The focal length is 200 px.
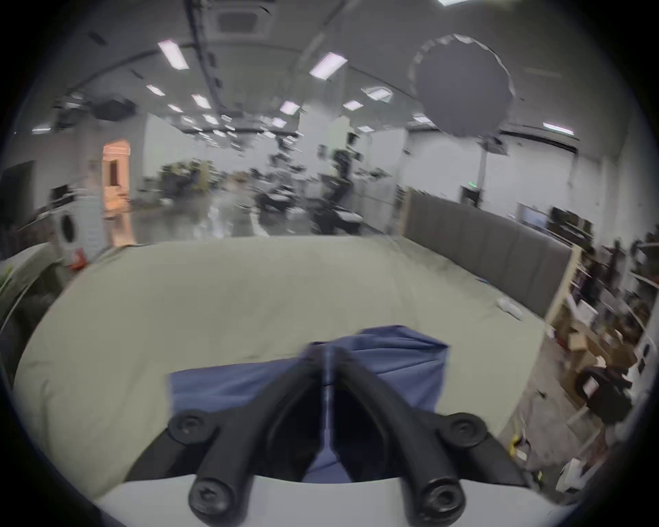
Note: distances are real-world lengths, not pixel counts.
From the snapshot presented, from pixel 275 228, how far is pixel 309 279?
8.670 feet

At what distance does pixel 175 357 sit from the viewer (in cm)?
28.9

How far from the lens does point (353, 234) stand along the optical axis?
2.88 metres

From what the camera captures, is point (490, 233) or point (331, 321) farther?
point (490, 233)

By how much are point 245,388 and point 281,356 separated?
105 mm

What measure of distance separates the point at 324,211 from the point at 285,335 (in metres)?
2.57

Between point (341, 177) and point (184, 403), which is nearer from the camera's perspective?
point (184, 403)

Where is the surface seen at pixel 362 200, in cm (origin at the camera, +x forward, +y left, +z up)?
(374.2, -66.1, 127.5)

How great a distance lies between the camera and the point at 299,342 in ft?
1.33

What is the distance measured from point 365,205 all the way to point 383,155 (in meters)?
1.04

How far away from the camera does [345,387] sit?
0.266ft

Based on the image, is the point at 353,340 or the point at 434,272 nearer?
the point at 353,340

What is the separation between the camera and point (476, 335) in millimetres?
460

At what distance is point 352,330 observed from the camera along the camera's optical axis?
46.4 centimetres

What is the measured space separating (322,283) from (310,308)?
0.496 ft

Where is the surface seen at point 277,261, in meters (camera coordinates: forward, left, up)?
(0.791, 0.218, 0.012)

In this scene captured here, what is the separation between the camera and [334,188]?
9.026 ft

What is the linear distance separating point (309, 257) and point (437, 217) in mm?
879

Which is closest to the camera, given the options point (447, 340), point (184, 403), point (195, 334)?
point (184, 403)

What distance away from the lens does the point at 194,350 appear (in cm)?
32.2

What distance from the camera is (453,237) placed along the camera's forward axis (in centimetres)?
103.1

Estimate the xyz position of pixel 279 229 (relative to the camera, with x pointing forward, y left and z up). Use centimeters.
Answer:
(309.7, 81.4, 58.1)

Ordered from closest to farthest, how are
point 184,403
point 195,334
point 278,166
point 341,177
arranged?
1. point 184,403
2. point 195,334
3. point 341,177
4. point 278,166
